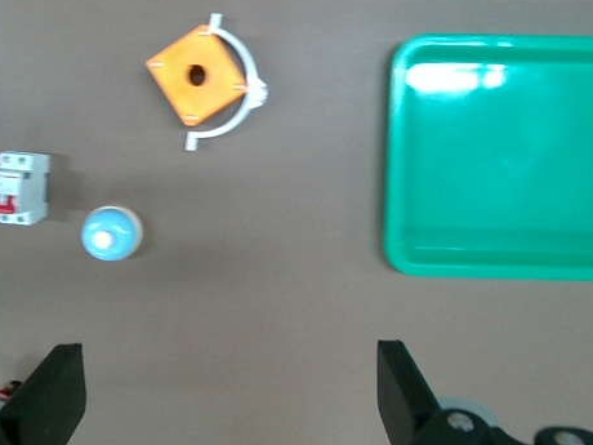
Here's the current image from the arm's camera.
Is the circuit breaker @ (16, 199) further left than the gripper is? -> yes
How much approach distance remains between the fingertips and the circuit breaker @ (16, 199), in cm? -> 35.3 centimeters
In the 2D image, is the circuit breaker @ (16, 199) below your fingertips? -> no
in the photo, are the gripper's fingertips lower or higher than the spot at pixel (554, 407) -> higher
